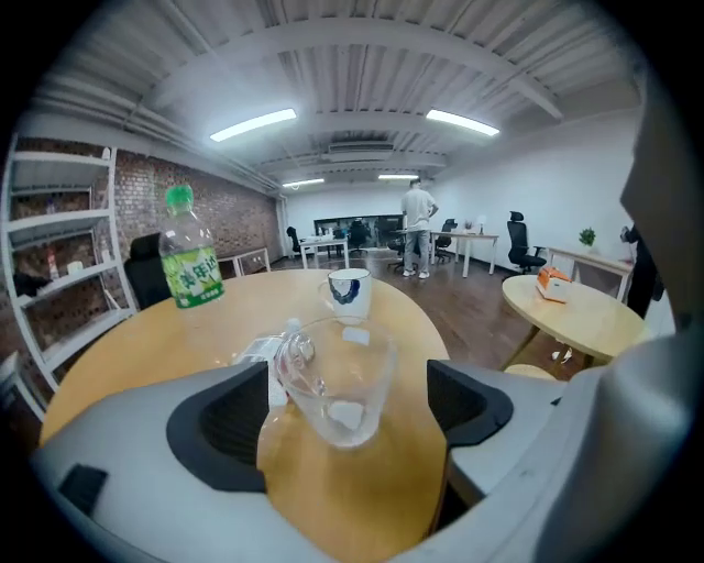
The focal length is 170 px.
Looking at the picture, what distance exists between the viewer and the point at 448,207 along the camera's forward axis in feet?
13.992

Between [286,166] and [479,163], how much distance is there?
4.673 m

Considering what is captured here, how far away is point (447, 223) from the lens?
3.913 meters

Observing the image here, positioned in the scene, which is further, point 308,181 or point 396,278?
point 308,181

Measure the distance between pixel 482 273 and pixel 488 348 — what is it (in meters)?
2.341

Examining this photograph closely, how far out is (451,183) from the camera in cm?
386.8

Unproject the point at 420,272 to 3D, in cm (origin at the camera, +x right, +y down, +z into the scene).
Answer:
(123.3, -14.7, 281.3)

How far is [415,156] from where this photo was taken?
11.981 ft

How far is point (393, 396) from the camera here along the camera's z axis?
160 mm

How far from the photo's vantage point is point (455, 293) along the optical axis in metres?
2.075

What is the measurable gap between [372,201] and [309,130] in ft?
11.875

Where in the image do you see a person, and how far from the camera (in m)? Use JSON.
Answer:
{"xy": [418, 225], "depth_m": 2.536}

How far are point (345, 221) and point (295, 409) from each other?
5963 mm

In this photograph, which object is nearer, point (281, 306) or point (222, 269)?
point (281, 306)

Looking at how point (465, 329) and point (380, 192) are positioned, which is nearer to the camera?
point (465, 329)

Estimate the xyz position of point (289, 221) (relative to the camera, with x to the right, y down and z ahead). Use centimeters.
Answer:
(-218.2, -210.3, 554.0)

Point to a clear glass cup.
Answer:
(336, 381)

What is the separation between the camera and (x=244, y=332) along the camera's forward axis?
0.965ft

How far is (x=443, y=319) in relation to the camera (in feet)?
5.009
